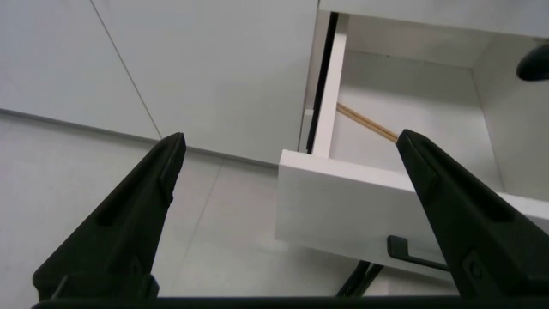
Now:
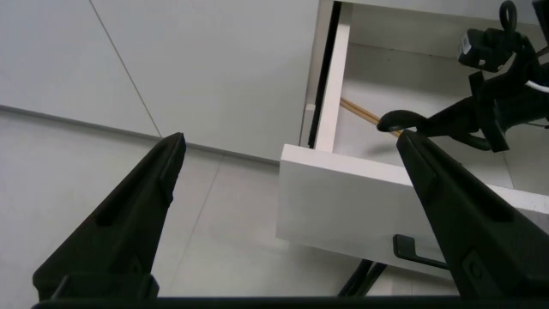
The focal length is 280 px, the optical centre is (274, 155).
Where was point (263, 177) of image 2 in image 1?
[262, 180]
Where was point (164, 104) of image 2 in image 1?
[165, 108]
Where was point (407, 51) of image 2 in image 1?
[402, 58]
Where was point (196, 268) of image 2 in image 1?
[196, 269]
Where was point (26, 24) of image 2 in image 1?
[31, 30]
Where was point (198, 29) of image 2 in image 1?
[200, 37]
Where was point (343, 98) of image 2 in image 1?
[340, 103]
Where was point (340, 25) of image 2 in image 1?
[337, 34]
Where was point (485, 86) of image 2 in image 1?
moved
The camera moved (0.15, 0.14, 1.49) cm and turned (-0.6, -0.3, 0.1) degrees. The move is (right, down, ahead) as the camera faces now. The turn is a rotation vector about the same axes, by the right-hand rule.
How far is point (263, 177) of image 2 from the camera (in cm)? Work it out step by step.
In image 1: (262, 180)
Lens distortion: small
Without the rotation = (262, 180) rotated by (0.6, 0.3, -0.1) degrees = (264, 177)
Disparity in x = 264 − 263 = 1 px, too small to triangulate
Depth by eye ≈ 86.1 cm
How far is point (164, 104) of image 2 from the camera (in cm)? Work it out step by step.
In image 1: (165, 108)
Lens distortion: small
Without the rotation = (165, 108) rotated by (0.6, 0.3, -0.1) degrees = (166, 105)
Disparity in x = 166 − 164 = 2 px, too small to triangulate
Depth by eye ≈ 66.9 cm
